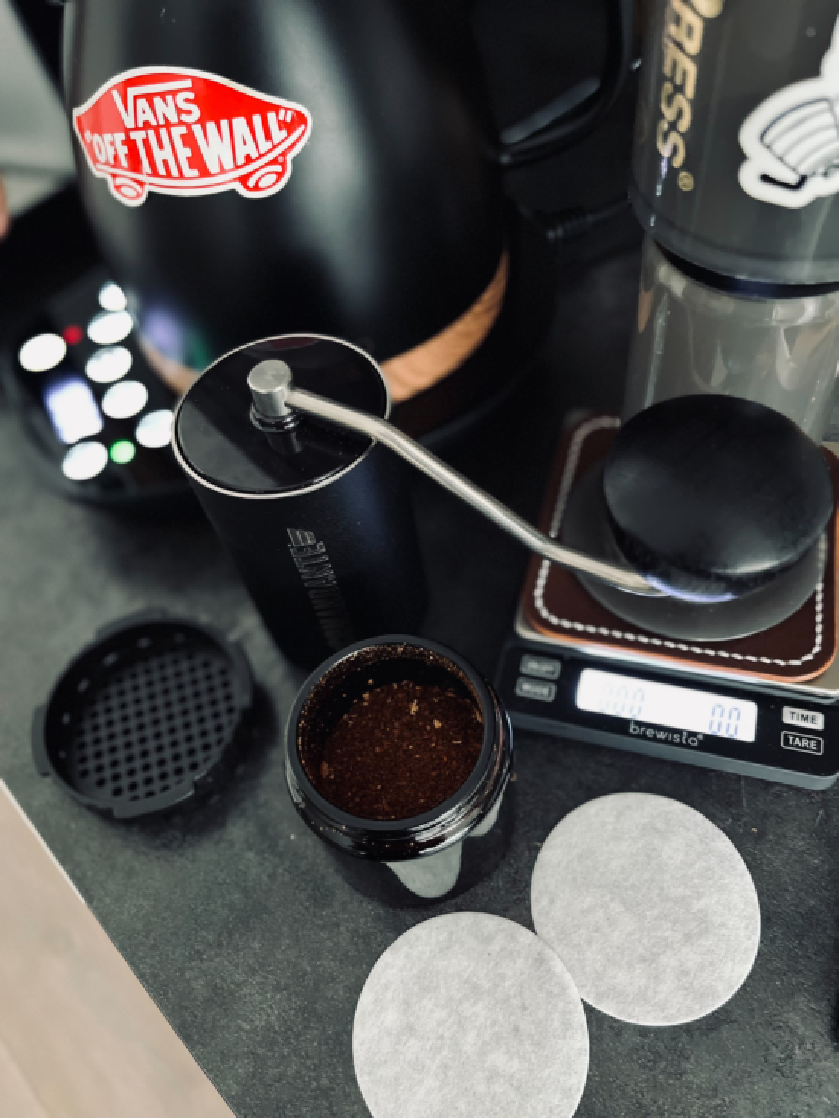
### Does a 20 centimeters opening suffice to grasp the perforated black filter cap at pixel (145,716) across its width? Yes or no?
Yes.

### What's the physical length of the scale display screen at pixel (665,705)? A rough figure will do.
It comes to about 5 centimeters.

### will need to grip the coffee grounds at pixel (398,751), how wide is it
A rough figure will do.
I'd put it at 5 centimeters.

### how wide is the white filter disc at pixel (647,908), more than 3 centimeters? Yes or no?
Yes.

